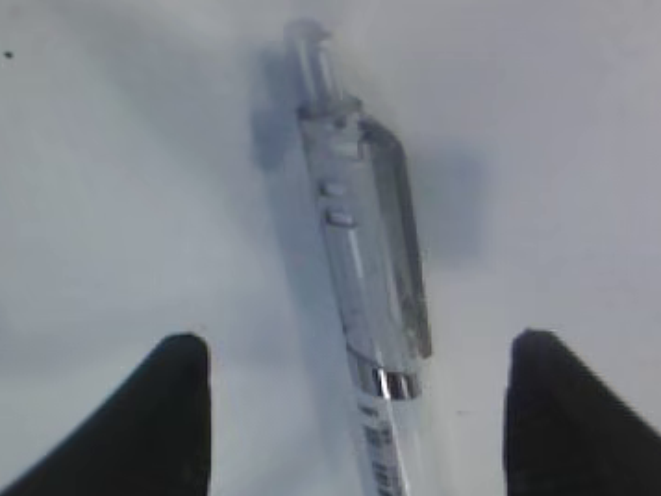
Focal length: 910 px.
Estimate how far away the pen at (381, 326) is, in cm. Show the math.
Real span ≈ 1.4 cm
Edges: (344, 334), (426, 318)
Span in pixels = √((426 − 344)² + (334 − 318)²) = 84 px
Distance from the camera = focal length × real span / span in pixels = 910 × 1.4 / 84 = 15.2 cm
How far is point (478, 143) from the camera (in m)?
0.150
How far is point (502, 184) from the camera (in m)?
0.152
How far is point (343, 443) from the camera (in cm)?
16.6
